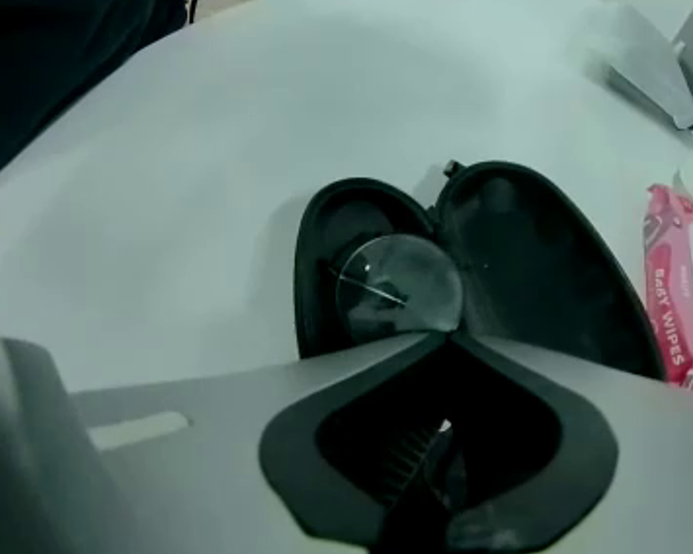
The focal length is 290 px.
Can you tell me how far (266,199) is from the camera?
164mm

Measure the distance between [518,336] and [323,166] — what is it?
0.467 feet

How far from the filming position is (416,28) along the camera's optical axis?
0.23m

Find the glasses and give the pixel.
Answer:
[395, 283]

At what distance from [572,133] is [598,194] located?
0.07 m

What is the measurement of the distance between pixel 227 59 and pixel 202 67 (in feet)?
0.07

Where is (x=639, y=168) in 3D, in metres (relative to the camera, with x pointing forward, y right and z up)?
(0.160, 0.252, 0.081)

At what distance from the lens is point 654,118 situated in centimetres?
18.3

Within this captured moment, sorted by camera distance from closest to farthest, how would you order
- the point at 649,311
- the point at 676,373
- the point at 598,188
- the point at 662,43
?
1. the point at 676,373
2. the point at 649,311
3. the point at 598,188
4. the point at 662,43

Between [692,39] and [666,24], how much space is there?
0.85 meters

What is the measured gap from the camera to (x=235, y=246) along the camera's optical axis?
0.16 metres

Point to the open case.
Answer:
(553, 250)

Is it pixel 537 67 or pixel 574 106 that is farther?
pixel 537 67

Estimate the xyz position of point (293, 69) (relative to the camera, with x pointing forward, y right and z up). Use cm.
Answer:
(20.5, -5.3, 15.9)

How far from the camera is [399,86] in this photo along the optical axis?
196mm

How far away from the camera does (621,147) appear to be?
0.17 m

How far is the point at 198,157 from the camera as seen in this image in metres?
0.18

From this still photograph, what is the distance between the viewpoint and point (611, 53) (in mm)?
167
